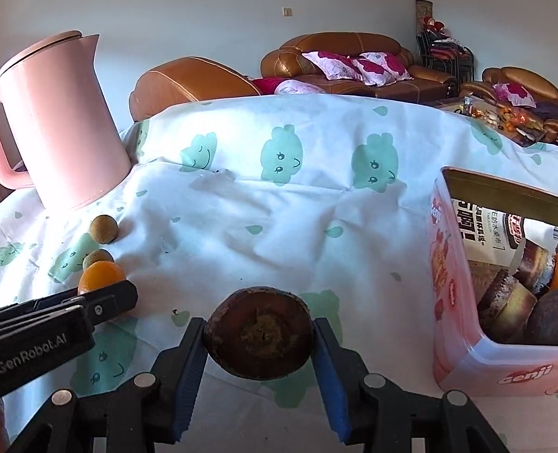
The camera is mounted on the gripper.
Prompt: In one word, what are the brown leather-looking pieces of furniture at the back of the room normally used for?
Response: Sitting

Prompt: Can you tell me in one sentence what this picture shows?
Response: A black gripper holds a round, dark brown object above a table covered with a white cloth with green prints, with a pink pitcher on the left, an open pink box on the right and brown sofas in the background.

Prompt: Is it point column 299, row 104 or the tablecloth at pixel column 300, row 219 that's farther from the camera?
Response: Point column 299, row 104

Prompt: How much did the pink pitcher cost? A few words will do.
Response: Can't tell from the photo.

